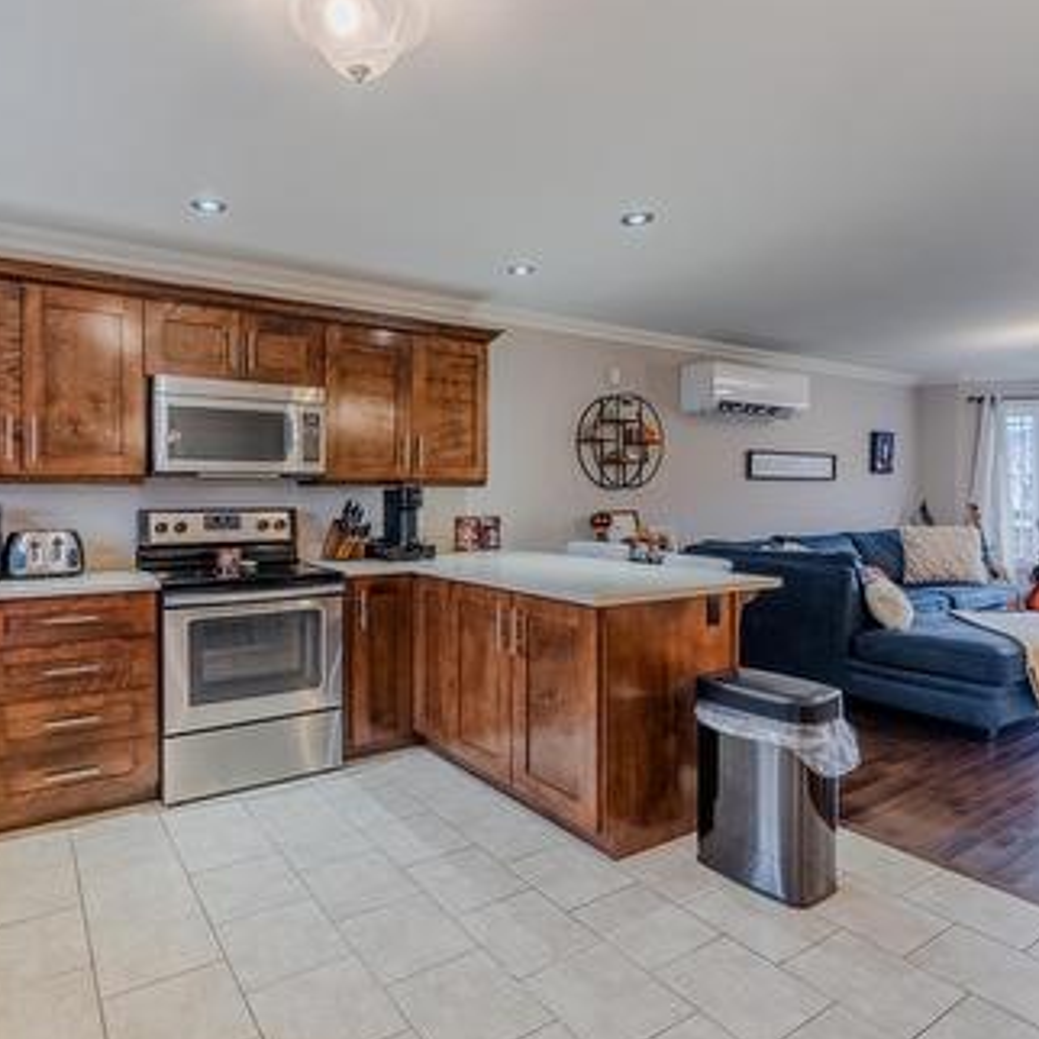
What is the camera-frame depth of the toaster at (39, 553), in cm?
308.8
